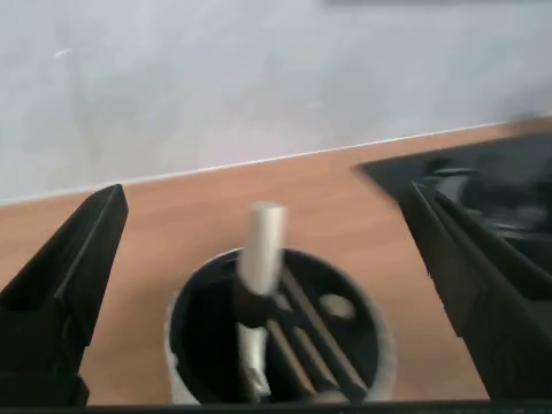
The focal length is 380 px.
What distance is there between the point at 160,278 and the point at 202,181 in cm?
26.3

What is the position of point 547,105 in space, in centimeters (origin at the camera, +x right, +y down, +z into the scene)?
(78.7, -29.6, 116.7)

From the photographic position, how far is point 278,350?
0.677 feet

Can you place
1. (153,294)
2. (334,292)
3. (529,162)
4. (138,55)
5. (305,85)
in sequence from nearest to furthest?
(334,292)
(153,294)
(138,55)
(305,85)
(529,162)

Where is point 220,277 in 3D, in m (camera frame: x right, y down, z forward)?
(-0.039, 0.049, 0.257)

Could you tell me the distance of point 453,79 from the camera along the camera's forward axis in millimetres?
925

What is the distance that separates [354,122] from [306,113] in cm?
13.8

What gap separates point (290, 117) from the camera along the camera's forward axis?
786mm

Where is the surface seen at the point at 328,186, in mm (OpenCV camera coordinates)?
(101, -40, 760)

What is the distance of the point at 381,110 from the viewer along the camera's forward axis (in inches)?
34.87

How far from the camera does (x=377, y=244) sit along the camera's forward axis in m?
0.63

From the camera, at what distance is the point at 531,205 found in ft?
2.58

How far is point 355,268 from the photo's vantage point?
1.881 ft

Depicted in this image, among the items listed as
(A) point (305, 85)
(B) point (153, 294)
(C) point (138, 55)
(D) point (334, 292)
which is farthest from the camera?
(A) point (305, 85)

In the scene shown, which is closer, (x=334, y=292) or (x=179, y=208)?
(x=334, y=292)

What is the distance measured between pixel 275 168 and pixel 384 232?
0.864ft

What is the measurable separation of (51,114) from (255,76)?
36.1 cm

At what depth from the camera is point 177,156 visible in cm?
72.7

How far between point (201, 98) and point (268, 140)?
7.15 inches

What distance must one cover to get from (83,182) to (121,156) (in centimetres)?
8.8

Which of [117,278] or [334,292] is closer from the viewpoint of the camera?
[334,292]

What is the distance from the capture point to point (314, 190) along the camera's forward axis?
0.74m

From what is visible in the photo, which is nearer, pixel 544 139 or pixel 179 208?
pixel 179 208
